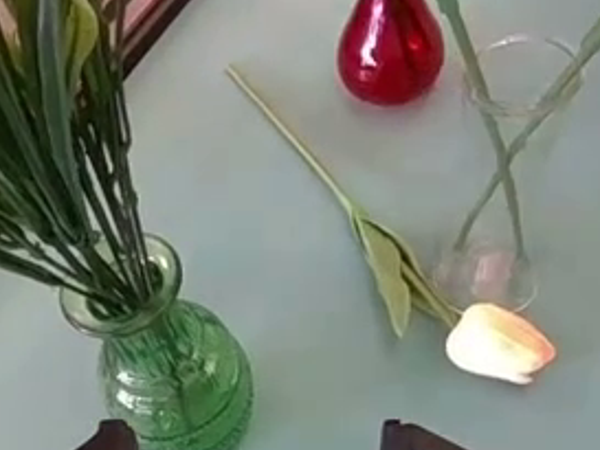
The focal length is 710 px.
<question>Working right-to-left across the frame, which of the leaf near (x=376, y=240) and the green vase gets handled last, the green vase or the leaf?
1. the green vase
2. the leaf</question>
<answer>1.</answer>
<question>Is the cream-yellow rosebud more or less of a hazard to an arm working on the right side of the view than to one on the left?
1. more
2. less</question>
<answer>1.</answer>
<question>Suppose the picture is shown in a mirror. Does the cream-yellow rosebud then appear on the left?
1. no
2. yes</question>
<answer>2.</answer>
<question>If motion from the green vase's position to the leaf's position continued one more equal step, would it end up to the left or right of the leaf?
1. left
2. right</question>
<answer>2.</answer>
